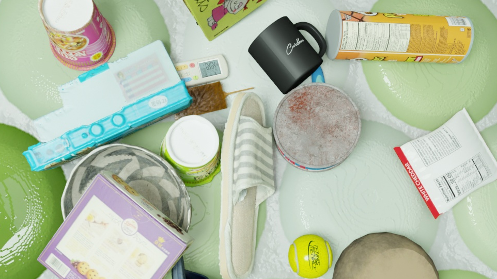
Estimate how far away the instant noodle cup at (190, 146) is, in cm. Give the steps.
Edge pixels: (190, 115), (190, 185)
True size across the line of sight ≈ 10.0 cm
Apparent size = 185 − 115 = 70 px
Focal length ≈ 470 px
Distance from the camera = focal length × true size ÷ apparent size = 470 × 10.0 ÷ 70 = 67.1 cm
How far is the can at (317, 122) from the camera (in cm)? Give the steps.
Edge pixels: (273, 127), (361, 127)
True size across the line of sight ≈ 13.4 cm
Apparent size = 361 − 273 = 88 px
Distance from the camera = focal length × true size ÷ apparent size = 470 × 13.4 ÷ 88 = 71.6 cm
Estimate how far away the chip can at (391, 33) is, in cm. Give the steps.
Edge pixels: (325, 34), (472, 41)
True size across the line of sight ≈ 23.3 cm
Apparent size = √((472 − 325)² + (41 − 34)²) = 147 px
Distance from the camera = focal length × true size ÷ apparent size = 470 × 23.3 ÷ 147 = 74.5 cm
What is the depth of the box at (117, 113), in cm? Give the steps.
Edge pixels: (23, 154), (183, 81)
True size across the line of sight ≈ 25.1 cm
Apparent size = √((183 − 23)² + (154 − 81)²) = 176 px
Distance from the camera = focal length × true size ÷ apparent size = 470 × 25.1 ÷ 176 = 67.0 cm
